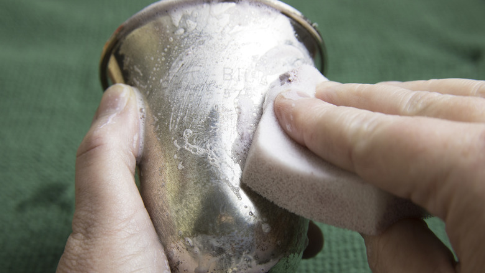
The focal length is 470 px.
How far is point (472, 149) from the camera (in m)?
0.136
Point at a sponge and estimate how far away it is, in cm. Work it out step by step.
Pixel: (314, 174)
Edges: (258, 123), (379, 232)
Apparent size = √((379 − 258)² + (232 − 123)²) = 163 px
True size ≈ 5.8 cm
Depth = focal length × true size / apparent size = 470 × 5.8 / 163 = 16.7 cm
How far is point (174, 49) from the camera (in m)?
0.210
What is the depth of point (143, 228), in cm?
18.5
